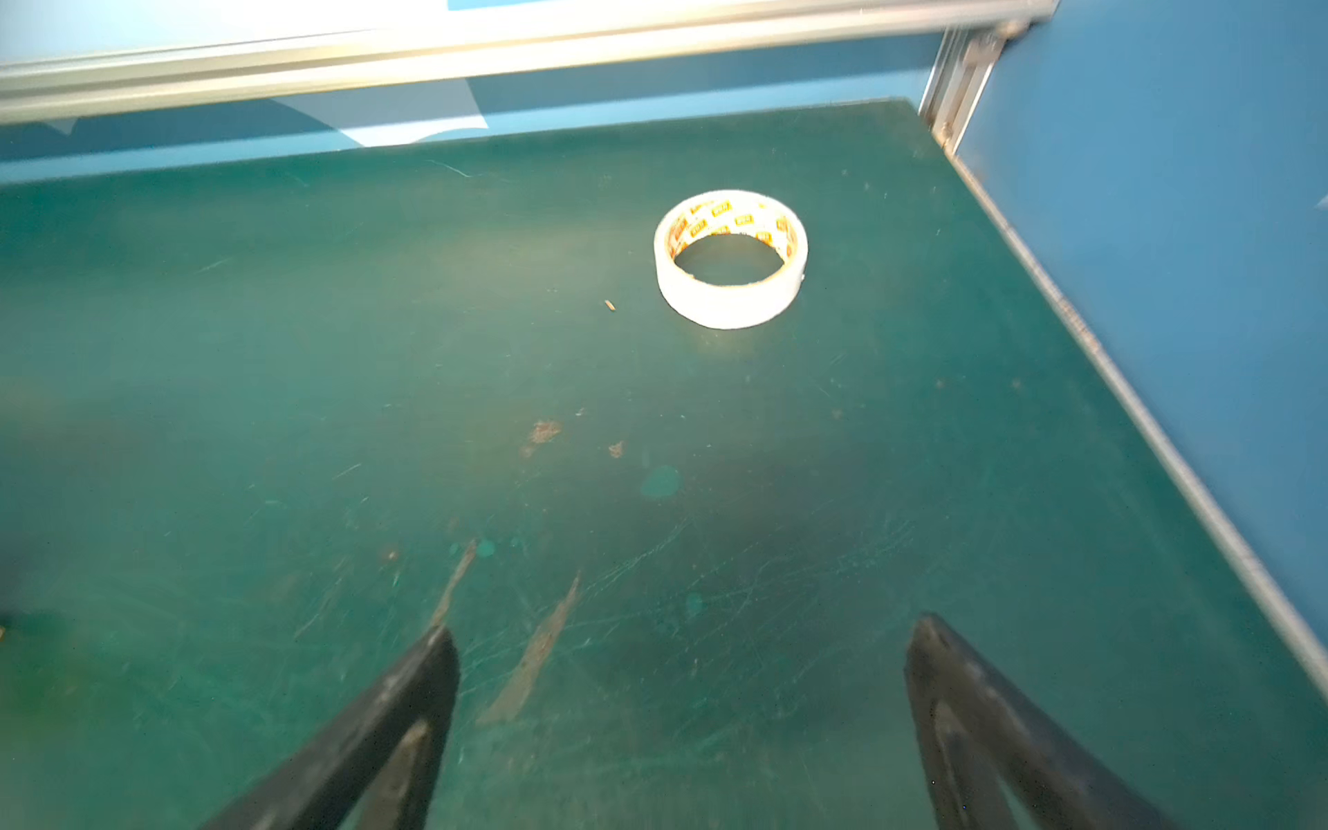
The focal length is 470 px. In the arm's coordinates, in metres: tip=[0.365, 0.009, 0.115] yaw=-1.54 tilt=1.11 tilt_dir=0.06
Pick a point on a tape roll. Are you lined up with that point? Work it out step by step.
Tape roll: pixel (721, 211)
Spot straight below the gripper: (681, 695)
Offset right in the picture: about 0.035 m
Offset up in the picture: about 0.254 m
Picture right, in the arm's axes = (cos(yaw), sin(yaw)) = (cos(-1.54), sin(-1.54)) = (0.031, -1.000)
Picture up, in the arm's axes = (-sin(yaw), cos(yaw)) = (1.000, 0.031)
Move = offset right * picture right + offset up * picture up = 0.035 * (0.031, -1.000) + 0.254 * (1.000, 0.031) = (0.255, -0.027) m
Goal = tip + move = (0.365, 0.009) + (0.255, -0.027) = (0.620, -0.018) m
Distance to move = sqrt(0.255^2 + (-0.027)^2) = 0.256 m
Lined up (within 0.02 m)? 0.256 >= 0.02, so no
